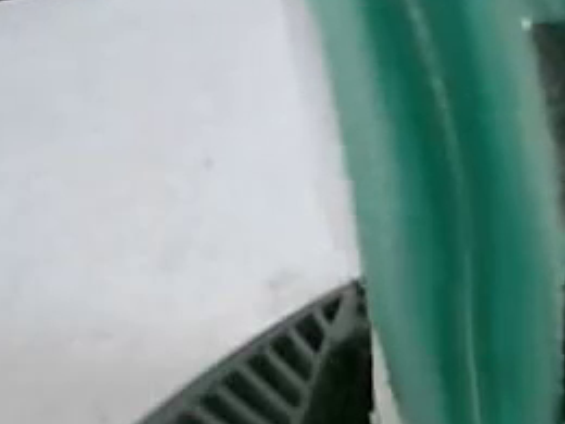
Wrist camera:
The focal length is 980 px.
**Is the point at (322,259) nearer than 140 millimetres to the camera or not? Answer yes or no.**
no

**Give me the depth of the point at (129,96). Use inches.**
It's 16.7 inches away.

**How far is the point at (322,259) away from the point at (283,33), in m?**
That's roughly 0.143 metres.

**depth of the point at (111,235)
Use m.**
About 0.366 metres.

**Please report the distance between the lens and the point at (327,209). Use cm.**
The depth is 36.8 centimetres.

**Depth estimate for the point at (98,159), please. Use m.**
Approximately 0.396 metres.

